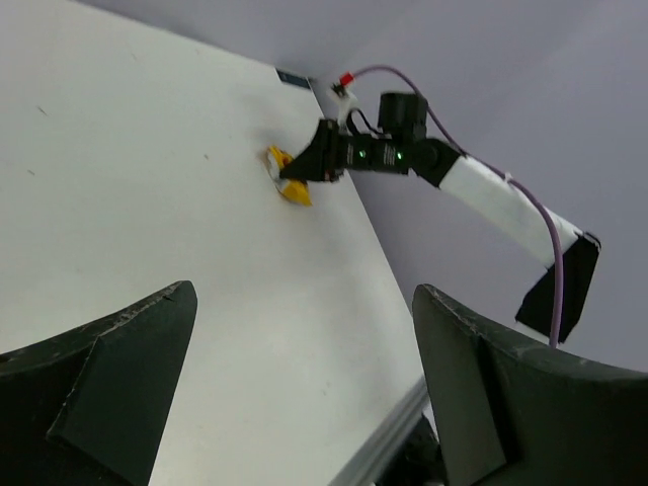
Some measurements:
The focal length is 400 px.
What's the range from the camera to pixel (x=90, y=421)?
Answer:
83 mm.
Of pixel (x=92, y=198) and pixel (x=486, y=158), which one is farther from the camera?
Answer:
Pixel (x=486, y=158).
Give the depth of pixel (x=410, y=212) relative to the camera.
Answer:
890 mm.
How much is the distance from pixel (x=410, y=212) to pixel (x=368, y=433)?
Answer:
479 mm.
